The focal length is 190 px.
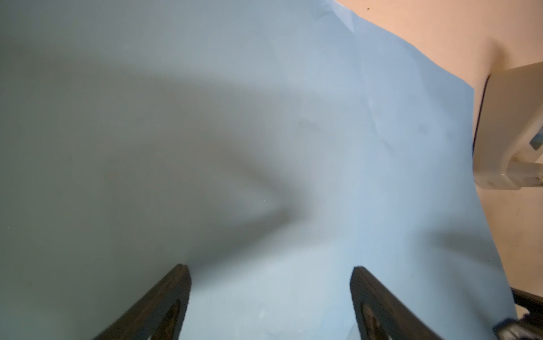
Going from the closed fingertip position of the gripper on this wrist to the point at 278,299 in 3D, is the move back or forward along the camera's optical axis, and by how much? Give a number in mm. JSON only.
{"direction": "forward", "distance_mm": 25}

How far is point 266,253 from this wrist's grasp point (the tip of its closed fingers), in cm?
2.1

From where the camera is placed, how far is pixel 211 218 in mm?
102

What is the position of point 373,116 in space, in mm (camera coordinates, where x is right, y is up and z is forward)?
(78, 37, 143)

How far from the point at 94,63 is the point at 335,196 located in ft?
0.481

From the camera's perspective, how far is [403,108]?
15.6cm

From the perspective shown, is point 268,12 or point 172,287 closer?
point 172,287

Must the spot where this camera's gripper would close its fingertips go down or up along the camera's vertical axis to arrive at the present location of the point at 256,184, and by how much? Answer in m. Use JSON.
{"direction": "up", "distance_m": 0.043}

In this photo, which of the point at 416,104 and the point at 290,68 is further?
the point at 416,104

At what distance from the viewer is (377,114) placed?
0.475 feet

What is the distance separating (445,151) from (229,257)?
21.6 centimetres

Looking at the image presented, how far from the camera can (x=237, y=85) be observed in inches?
4.17

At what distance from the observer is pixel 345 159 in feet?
0.438

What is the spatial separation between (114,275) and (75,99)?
0.077m

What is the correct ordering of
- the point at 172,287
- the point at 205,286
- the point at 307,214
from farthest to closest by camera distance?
1. the point at 307,214
2. the point at 205,286
3. the point at 172,287

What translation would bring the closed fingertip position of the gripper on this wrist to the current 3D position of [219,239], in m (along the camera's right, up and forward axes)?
(-0.028, 0.015, 0.010)

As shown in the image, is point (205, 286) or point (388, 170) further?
point (388, 170)

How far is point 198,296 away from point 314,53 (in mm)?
152

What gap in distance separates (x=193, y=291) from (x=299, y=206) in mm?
74

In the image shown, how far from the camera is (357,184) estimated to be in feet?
0.455

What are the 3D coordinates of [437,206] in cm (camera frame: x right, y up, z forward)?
(15.9, -3.3, 17.9)

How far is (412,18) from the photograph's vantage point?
15.9cm

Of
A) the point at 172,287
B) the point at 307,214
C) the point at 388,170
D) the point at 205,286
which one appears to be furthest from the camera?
the point at 388,170

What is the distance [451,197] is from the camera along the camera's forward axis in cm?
18.9

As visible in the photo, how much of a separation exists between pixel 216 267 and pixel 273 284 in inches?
1.51

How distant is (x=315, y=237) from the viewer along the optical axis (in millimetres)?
128

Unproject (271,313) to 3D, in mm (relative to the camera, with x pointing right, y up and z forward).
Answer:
(0, -84, 118)
